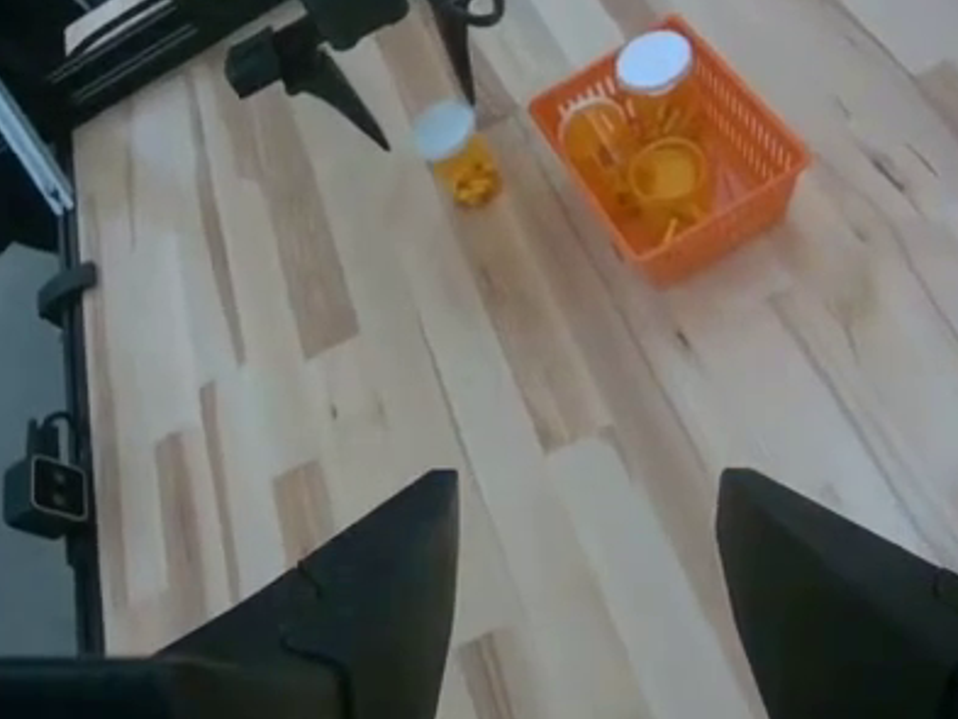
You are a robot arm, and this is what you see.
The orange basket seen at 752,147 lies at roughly 19in from the camera.
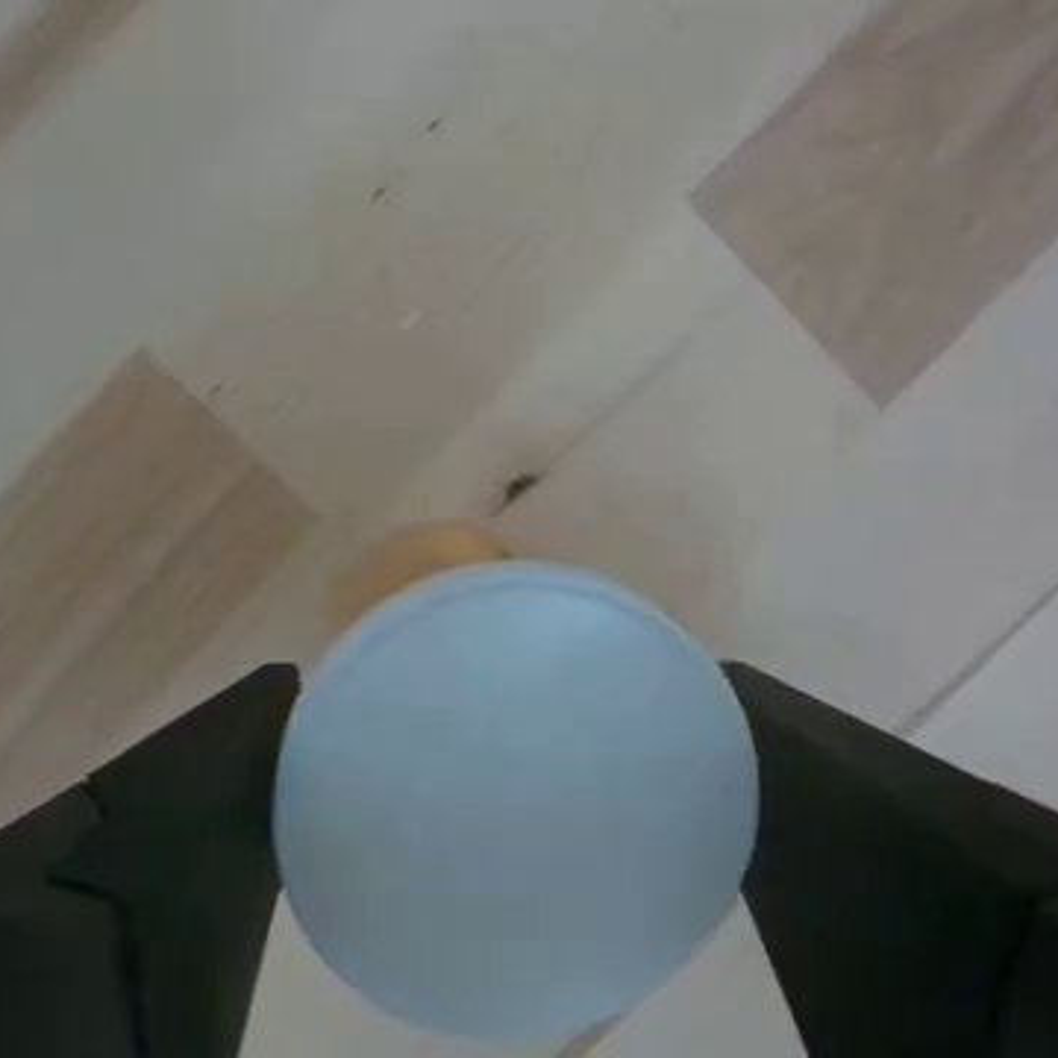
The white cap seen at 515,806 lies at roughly 3in from the camera.
